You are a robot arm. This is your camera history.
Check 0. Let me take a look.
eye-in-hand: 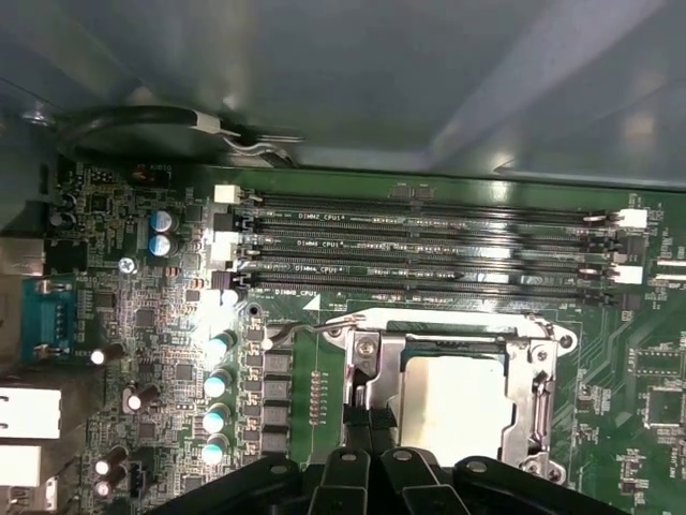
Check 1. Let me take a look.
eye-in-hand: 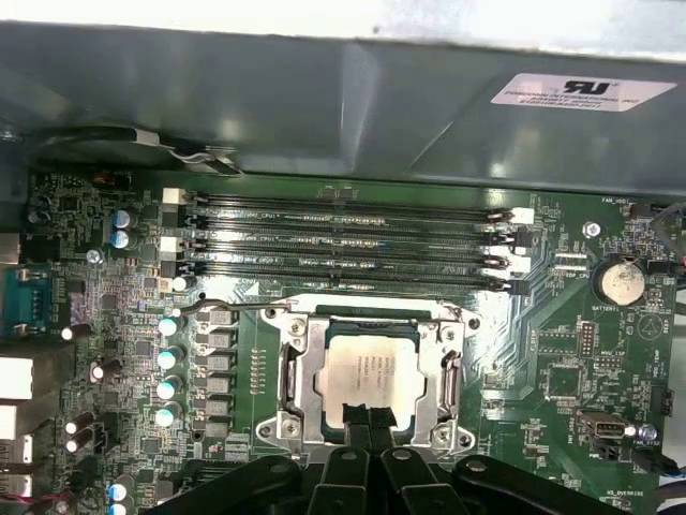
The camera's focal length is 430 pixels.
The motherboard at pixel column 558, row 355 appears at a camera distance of 20.2 cm.
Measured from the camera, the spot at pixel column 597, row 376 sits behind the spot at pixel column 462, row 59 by 12.9 cm.
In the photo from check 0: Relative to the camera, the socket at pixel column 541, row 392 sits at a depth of 16.9 cm.
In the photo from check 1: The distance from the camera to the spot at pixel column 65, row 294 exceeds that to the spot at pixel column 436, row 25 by 15.1 cm.
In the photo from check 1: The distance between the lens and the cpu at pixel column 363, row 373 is 19.3 cm.
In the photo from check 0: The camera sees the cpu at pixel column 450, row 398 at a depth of 16.6 cm.
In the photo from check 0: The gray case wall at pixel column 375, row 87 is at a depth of 9.6 cm.
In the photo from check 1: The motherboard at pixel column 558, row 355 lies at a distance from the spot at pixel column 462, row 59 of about 17.2 cm.
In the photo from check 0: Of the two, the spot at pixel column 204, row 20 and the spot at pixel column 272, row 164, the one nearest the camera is the spot at pixel column 204, row 20.
